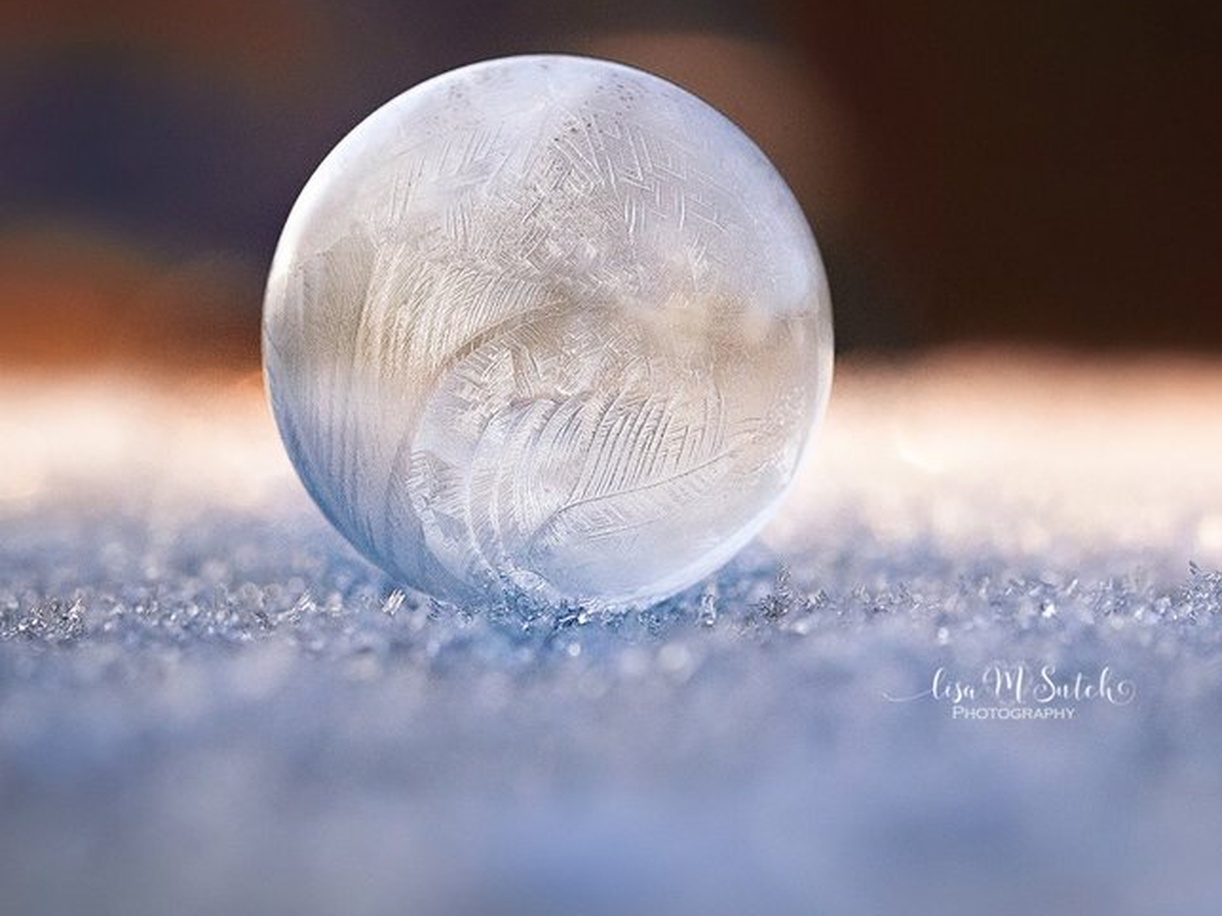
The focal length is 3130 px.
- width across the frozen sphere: 40 millimeters
